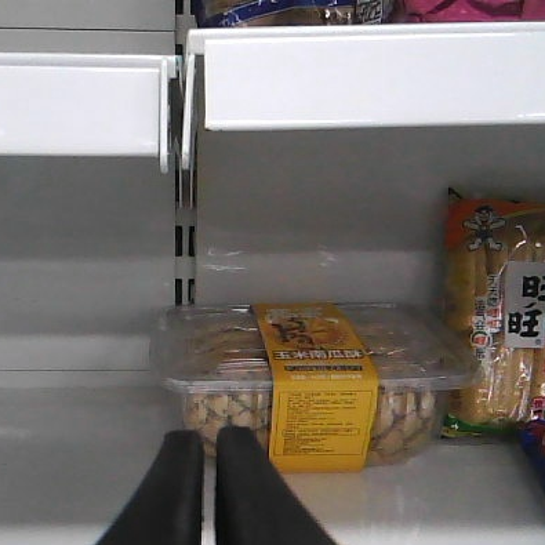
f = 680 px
**How far is it from the fingertips to the box at 207,351? Roughly is fine. Tell me briefly.**
About 39 cm straight-line.

